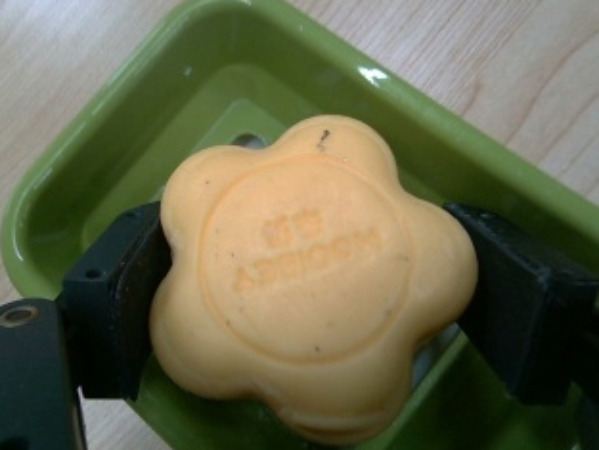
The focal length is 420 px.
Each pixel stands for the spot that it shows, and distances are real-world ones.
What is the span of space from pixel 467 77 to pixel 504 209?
57mm

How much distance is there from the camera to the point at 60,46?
13.4 cm

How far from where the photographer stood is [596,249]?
0.279ft

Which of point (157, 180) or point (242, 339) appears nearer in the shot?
point (242, 339)

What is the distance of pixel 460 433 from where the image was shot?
10.5 centimetres

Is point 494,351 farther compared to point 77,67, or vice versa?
point 77,67

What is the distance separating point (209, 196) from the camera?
0.205 feet

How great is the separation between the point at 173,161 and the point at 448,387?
8.9 centimetres

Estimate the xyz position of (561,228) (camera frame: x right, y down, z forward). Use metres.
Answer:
(0.051, 0.001, 0.086)

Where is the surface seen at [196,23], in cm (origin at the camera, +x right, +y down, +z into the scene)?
(-2.2, -4.2, 8.5)

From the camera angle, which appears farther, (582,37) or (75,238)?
(582,37)

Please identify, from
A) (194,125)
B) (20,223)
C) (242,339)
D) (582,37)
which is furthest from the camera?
(582,37)

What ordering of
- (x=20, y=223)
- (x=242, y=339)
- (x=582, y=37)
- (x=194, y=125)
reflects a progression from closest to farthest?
(x=242, y=339) < (x=20, y=223) < (x=194, y=125) < (x=582, y=37)

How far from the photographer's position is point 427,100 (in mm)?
86

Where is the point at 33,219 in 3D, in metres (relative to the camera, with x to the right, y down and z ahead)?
(-0.055, -0.001, 0.081)

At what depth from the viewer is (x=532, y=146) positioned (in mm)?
124

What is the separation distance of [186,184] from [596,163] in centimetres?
11.7

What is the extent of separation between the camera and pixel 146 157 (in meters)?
0.096

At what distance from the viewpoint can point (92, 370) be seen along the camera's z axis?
0.200ft

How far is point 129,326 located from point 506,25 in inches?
5.28

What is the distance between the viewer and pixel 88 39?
0.134 m

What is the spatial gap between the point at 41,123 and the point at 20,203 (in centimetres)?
6.6

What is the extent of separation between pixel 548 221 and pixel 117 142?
0.091 metres
